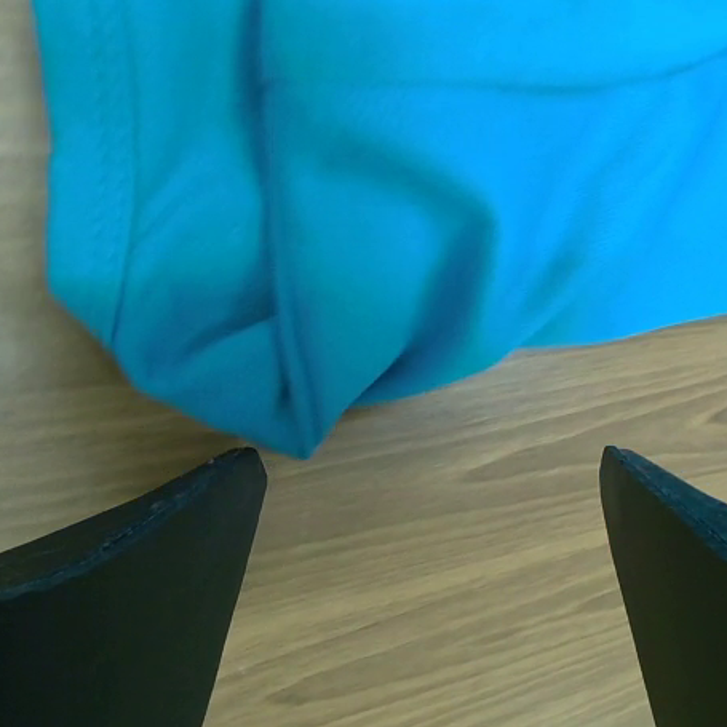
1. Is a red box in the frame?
No
